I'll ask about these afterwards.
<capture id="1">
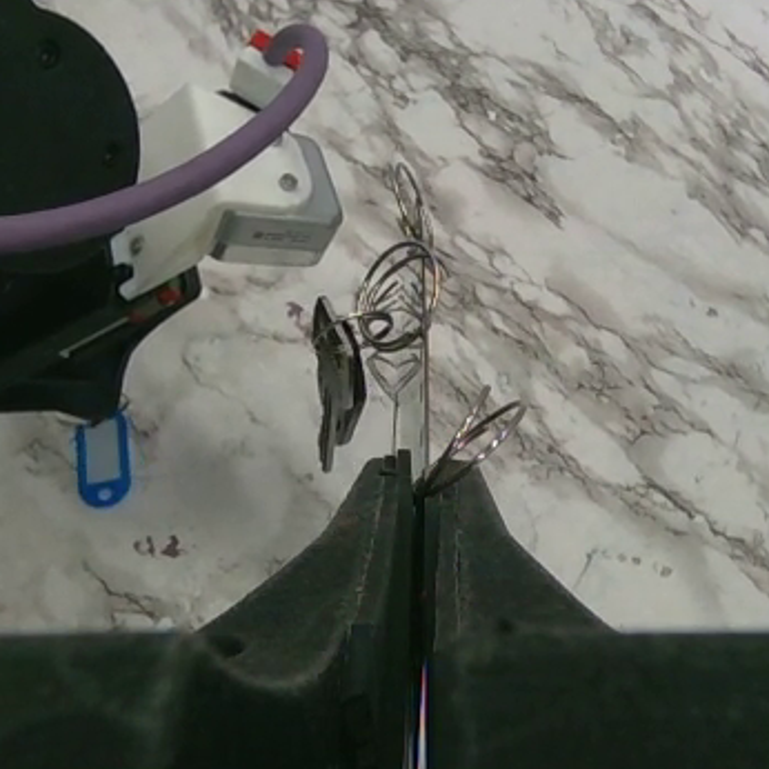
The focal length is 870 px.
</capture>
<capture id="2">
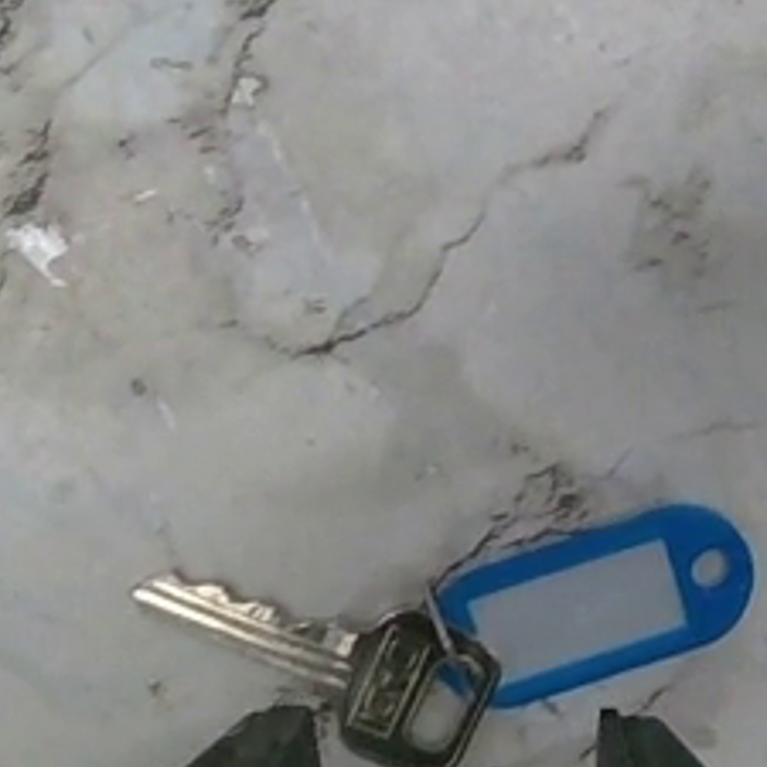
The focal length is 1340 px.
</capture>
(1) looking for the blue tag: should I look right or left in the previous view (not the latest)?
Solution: Left
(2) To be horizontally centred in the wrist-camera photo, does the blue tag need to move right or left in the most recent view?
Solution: Left
